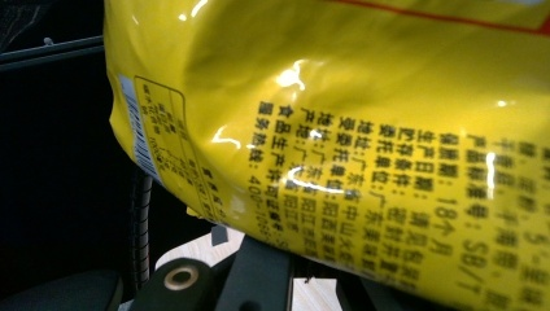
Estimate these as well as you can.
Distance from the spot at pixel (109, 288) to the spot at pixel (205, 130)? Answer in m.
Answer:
about 0.267 metres
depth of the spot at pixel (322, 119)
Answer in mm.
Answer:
about 59 millimetres
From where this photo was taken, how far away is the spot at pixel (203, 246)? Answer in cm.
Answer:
about 36.2 centimetres
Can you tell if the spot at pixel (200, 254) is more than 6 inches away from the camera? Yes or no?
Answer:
yes
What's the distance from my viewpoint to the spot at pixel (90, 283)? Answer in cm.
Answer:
about 26.4 centimetres
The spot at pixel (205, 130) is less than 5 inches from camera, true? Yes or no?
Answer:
yes
